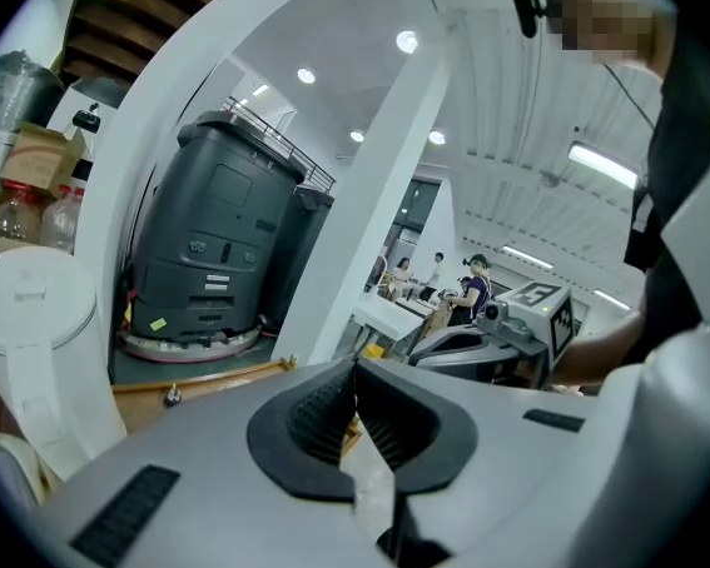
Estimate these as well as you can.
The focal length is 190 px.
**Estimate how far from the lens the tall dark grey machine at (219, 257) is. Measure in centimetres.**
approximately 65.2 centimetres

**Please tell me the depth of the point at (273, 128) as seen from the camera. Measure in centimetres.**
approximately 432.6 centimetres

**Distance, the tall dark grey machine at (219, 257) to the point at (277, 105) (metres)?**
approximately 6.237 metres

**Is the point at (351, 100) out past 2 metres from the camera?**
yep

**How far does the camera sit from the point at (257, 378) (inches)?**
approximately 16.1 inches

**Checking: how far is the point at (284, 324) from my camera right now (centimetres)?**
approximately 94.4 centimetres

